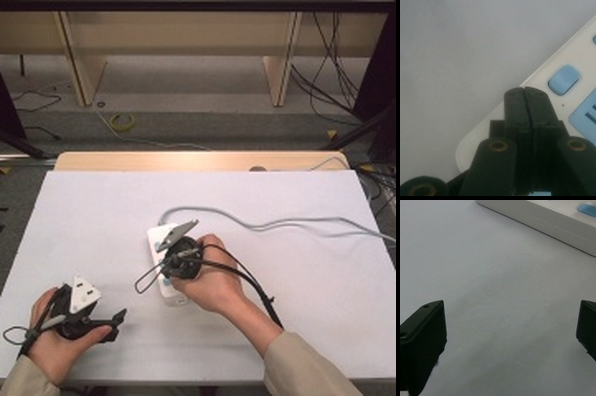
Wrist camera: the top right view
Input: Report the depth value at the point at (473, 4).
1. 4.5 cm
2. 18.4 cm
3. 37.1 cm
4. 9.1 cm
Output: 2.
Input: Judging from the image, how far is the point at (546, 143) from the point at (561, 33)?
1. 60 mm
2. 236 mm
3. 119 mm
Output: 3.
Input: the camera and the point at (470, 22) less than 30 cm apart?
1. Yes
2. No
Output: 1.
